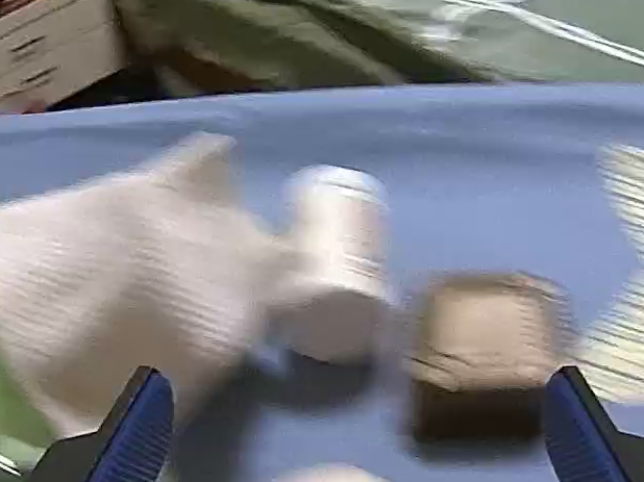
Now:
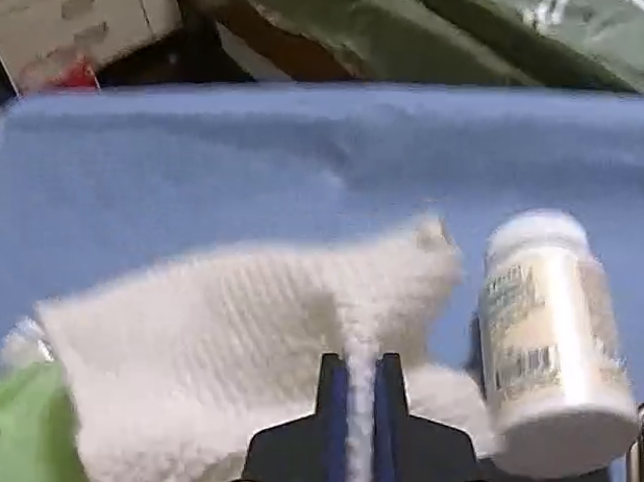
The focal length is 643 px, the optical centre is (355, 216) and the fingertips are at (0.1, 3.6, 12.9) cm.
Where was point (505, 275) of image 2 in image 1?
[291, 204]
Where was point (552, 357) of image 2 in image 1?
[315, 256]
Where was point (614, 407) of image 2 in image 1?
[367, 292]
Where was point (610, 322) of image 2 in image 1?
[381, 239]
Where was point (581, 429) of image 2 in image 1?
[334, 305]
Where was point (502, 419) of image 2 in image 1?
[274, 296]
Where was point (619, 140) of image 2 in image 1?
[416, 116]
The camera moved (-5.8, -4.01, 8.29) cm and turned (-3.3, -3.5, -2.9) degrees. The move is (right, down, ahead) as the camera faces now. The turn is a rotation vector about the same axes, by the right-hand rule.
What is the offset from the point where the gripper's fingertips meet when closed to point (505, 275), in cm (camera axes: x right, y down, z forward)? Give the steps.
Same point in image 1: (291, 204)
Lens distortion: small
With the camera's turn undone = (291, 204) rotated by (3.3, 3.5, 2.9) degrees = (332, 165)
Shift in x = 332 - 505 = -173 px
Pixels from centre = 332 - 355 = -23 px
Depth = (focal length * move right - pixels from centre * move ahead) / shift = (643 * (-5.8) - (-23) * 8.29) / (-173) = (-3729.4 - (-190.67)) / (-173) = -3538.73 / (-173) = 20.5 cm
Right of the camera = (x - centre x) * depth / focal length = (505 - 355) * 20.5 / 643 = 4.8 cm
Down from the camera = (y - centre y) * depth / focal length = (275 - 216) * 20.5 / 643 = 1.9 cm
From the fingertips = (right, down, depth) - fingertips = (4.8, 1.9, 20.5) - (0.1, 3.6, 12.9) = (4.7, -1.7, 7.6) cm
Would closing now pinch that exact spot? no
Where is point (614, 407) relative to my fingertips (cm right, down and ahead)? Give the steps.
Same point in image 1: (367, 292)
Lens distortion: too large to triangulate
Depth by eye ~ 16.4 cm
Right of the camera ~ 7.3 cm
Down from the camera ~ 5.4 cm
From the fingertips = (right, down, depth) - fingertips = (7.3, 5.4, 16.4) - (0.1, 3.6, 12.9) = (7.2, 1.8, 3.5) cm
Would closing now pinch that exact spot? no
